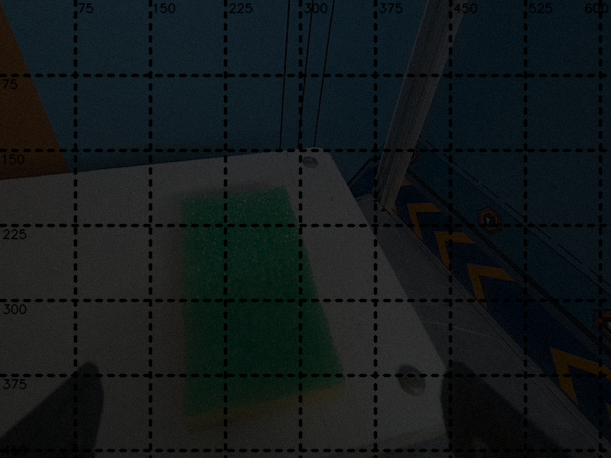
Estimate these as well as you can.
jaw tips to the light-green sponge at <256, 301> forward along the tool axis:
2.5 inches
